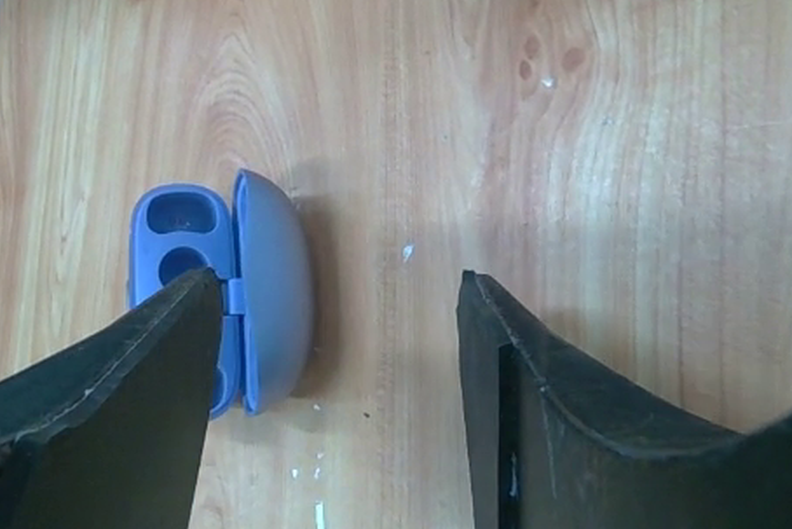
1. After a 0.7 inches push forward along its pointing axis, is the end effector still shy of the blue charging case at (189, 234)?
Yep
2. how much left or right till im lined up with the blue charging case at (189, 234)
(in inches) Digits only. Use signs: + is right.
-1.5
